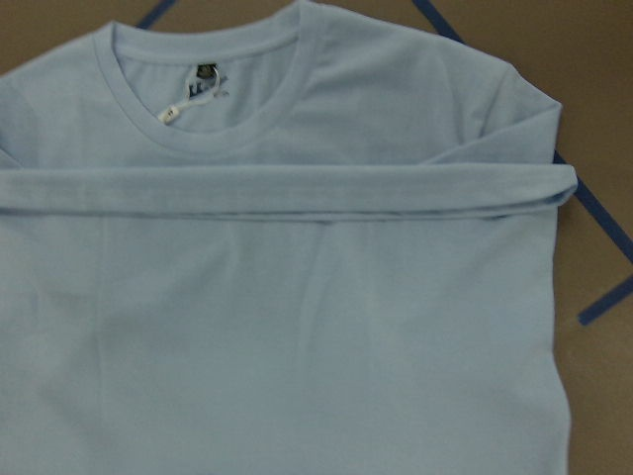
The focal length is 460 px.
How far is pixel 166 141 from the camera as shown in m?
0.38

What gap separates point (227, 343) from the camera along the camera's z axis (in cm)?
37.6

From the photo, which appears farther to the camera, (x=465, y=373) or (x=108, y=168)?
(x=108, y=168)

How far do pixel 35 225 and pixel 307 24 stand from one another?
0.29m

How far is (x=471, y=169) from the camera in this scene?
1.114 ft

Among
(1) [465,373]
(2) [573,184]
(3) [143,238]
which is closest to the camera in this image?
(2) [573,184]

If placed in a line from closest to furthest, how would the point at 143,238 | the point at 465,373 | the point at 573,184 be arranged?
the point at 573,184 → the point at 465,373 → the point at 143,238

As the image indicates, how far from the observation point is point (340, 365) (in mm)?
363

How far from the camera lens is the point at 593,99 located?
1.096 feet

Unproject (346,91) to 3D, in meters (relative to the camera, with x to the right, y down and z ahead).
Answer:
(0.023, -0.114, 0.360)

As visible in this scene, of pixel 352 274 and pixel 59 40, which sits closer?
pixel 352 274

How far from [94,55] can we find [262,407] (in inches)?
12.78

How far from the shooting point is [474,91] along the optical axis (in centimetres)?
34.5

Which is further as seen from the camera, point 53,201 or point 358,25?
point 53,201

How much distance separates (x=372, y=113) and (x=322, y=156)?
0.168 ft

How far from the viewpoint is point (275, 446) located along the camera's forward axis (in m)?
0.37

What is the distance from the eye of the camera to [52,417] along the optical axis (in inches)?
15.76

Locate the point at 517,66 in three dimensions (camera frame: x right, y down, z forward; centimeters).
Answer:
(15.0, -12.7, 34.3)

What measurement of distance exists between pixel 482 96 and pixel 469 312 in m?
0.16

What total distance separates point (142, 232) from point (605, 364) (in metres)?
0.38

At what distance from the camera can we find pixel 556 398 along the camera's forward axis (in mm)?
339

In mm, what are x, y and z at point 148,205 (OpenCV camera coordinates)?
(-142, -26, 384)

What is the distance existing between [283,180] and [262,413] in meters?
0.19
